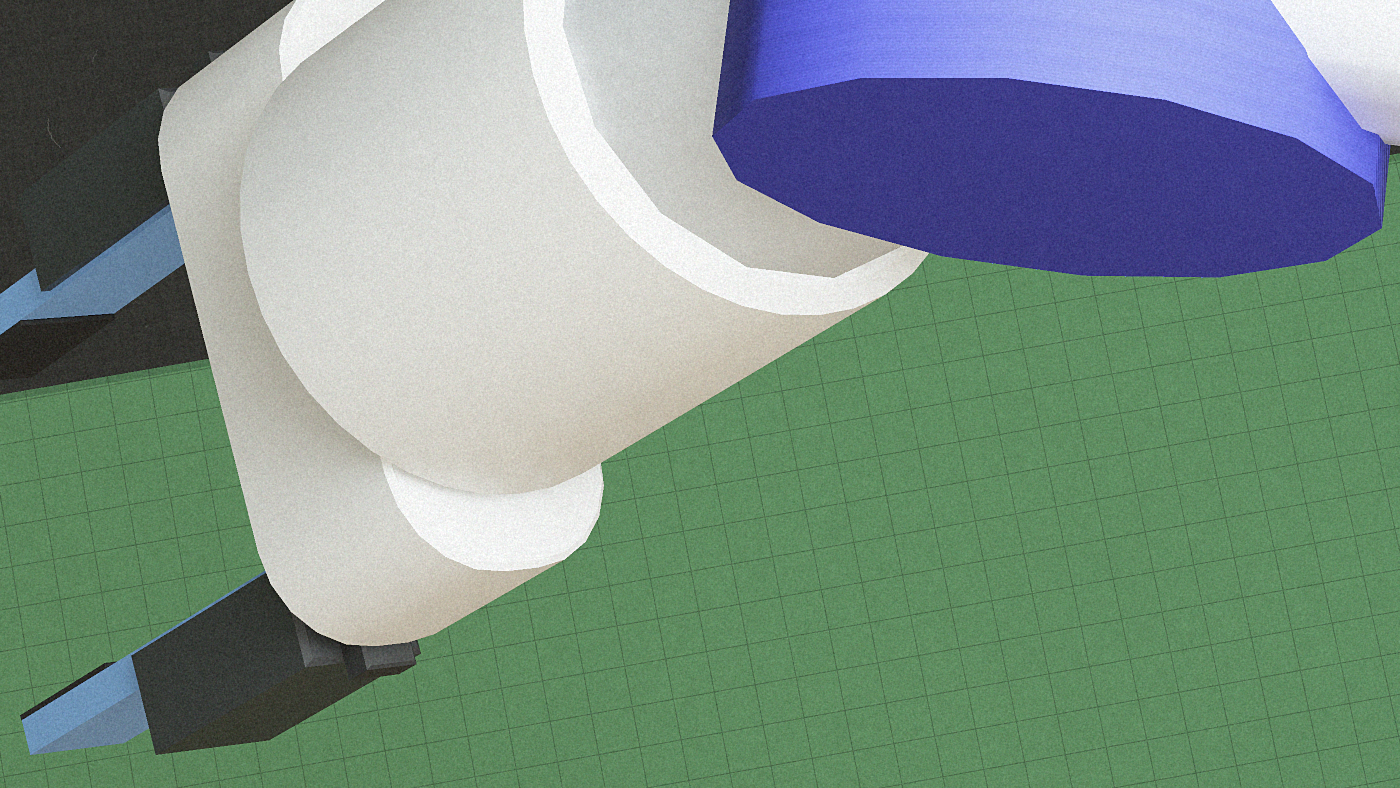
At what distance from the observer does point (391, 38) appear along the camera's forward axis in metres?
0.78

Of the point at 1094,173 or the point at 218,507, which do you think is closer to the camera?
the point at 1094,173

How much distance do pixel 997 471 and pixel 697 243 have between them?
467 mm

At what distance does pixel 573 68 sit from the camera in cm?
74.1

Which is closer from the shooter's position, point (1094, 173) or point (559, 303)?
point (1094, 173)

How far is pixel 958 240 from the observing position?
2.385 ft

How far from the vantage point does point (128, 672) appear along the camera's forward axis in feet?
2.88

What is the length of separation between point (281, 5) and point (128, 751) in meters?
0.96

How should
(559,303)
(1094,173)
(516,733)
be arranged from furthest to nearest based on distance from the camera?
(516,733), (559,303), (1094,173)

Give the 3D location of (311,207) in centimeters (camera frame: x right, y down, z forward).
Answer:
(-5.2, -2.5, 78.4)

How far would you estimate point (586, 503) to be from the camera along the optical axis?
0.82m

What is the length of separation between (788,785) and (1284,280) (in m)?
0.15

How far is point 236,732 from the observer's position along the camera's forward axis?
871 mm

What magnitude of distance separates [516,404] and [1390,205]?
0.48m

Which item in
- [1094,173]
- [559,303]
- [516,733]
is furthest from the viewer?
[516,733]

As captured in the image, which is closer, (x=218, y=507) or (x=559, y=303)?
(x=559, y=303)

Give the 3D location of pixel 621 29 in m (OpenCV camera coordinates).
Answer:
(-0.010, -0.046, 0.733)

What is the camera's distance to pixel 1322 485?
1.21 m

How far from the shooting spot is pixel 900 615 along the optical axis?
1197mm

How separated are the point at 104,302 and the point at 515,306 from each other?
0.15 metres

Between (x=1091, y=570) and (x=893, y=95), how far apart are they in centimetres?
53.9

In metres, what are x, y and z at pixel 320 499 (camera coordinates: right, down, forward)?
(-0.053, 0.015, 0.816)

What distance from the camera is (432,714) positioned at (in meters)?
1.19
